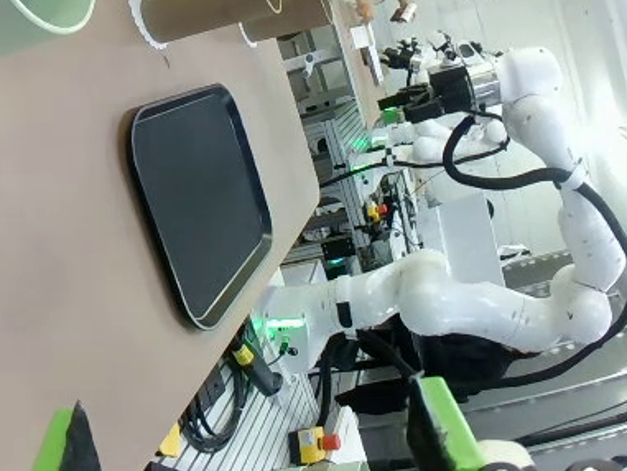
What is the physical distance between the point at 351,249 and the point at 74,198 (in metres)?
2.286

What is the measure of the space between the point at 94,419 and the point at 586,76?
498.0 cm

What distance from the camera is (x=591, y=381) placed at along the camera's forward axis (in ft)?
12.133

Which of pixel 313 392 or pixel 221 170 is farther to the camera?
pixel 313 392

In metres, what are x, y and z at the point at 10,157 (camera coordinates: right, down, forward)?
(-0.232, -0.058, 0.415)

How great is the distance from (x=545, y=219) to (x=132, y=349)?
4.896m

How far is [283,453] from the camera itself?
122.4 cm

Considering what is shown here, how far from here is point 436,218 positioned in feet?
9.153

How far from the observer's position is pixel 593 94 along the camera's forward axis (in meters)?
4.498

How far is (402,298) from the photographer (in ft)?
3.757

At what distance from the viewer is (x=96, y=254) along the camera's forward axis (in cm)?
50.9

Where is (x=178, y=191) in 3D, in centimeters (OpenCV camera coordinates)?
(-15.6, -5.0, 67.7)

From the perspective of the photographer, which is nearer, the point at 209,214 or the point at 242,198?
the point at 209,214

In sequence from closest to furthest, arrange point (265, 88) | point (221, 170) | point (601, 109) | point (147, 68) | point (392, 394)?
point (147, 68), point (221, 170), point (265, 88), point (392, 394), point (601, 109)

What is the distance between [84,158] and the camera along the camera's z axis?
0.512m

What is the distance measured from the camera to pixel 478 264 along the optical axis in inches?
105.93

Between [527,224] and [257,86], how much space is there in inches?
170.74

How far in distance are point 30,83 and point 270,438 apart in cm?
92.1

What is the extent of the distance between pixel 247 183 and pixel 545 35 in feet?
14.718

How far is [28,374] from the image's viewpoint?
0.397 metres

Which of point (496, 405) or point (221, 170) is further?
point (496, 405)

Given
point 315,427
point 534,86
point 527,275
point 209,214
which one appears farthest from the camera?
point 527,275

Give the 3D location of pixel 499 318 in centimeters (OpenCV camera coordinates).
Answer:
(36.6, 16.6, 113.1)
